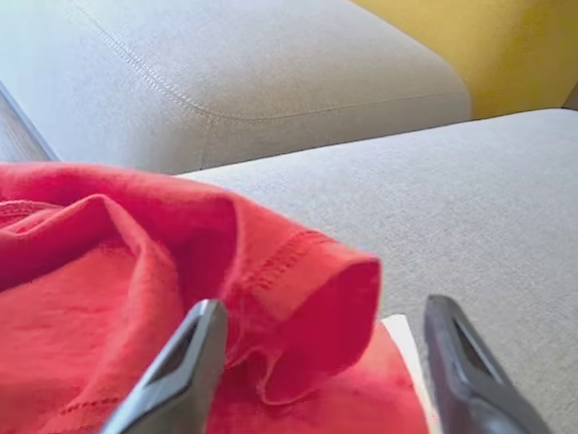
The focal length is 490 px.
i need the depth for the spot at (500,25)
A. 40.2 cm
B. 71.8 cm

B.

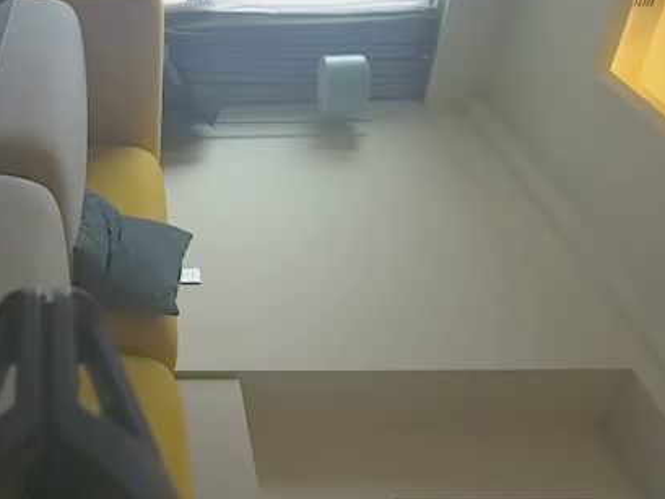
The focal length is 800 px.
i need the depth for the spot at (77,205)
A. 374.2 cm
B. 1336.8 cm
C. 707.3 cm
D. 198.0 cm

D.

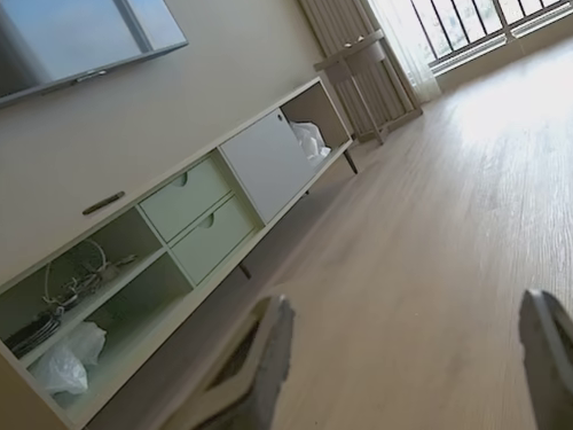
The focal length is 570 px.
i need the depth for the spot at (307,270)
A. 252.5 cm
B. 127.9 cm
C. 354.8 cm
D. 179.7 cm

D.

